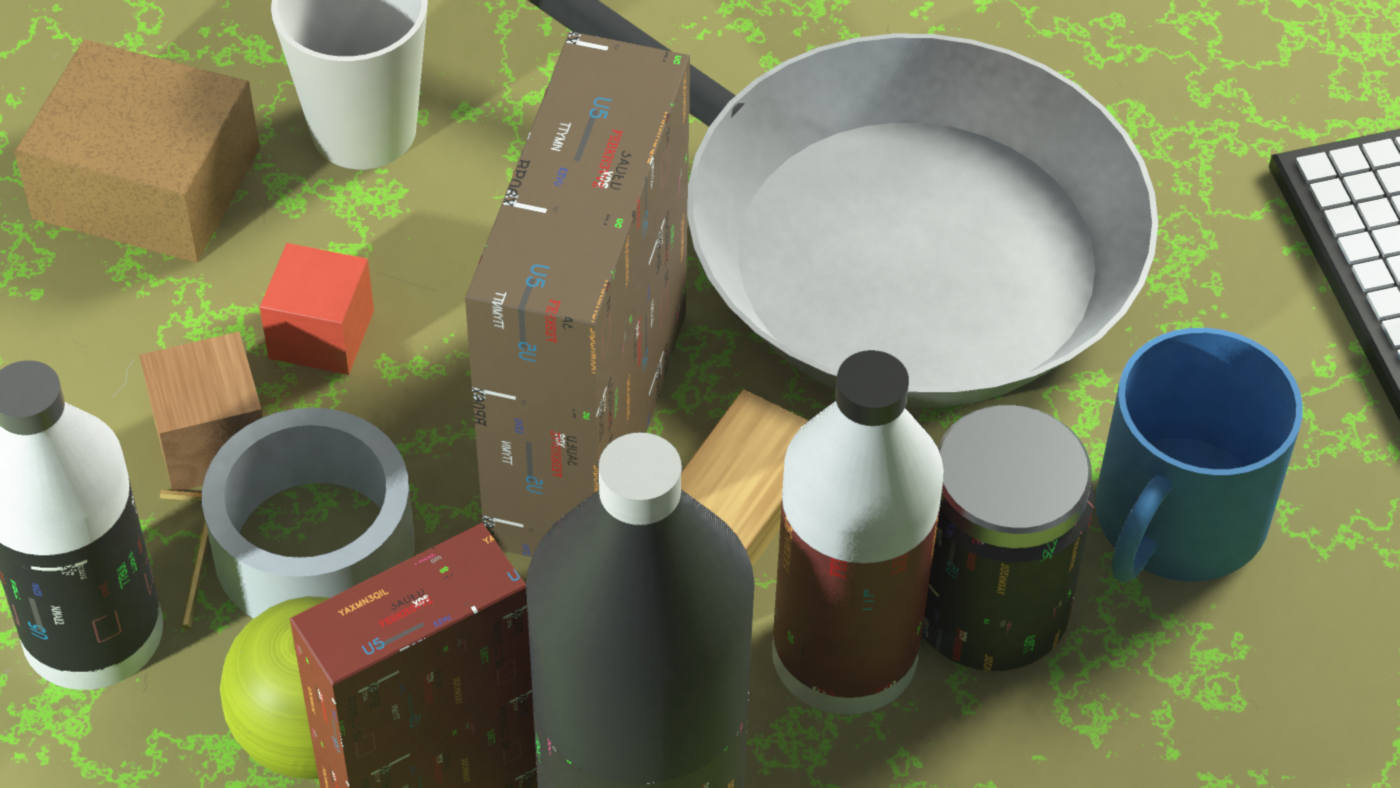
[request] Please determine how far apart the surface at (953, 288) and the mug located at (1200, 424) are. Answer in metres.
[reply] 0.15 m
[request] What's the camera's distance to the mug located at (1200, 424)? Answer in metres.
[reply] Looks like 1.44 m.
[request] what is distance between the pan located at (913, 207) and the block located at (317, 308)
Answer in metres.
[reply] About 0.32 m, straight-line.
[request] Depth estimate for the bottle located at (856, 543), please. Answer in metres.
[reply] Approximately 1.25 m.
